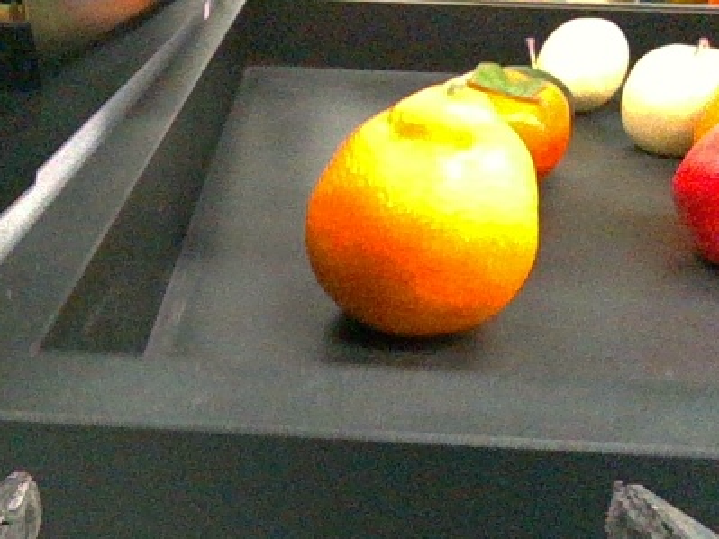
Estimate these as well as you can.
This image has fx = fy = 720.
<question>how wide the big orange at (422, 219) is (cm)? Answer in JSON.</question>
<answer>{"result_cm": 9.1}</answer>
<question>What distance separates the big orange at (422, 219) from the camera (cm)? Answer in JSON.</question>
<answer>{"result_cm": 24.3}</answer>
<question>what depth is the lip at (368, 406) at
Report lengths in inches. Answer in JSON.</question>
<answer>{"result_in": 6.4}</answer>
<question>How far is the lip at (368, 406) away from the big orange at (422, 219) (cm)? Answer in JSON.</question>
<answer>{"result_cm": 10.4}</answer>
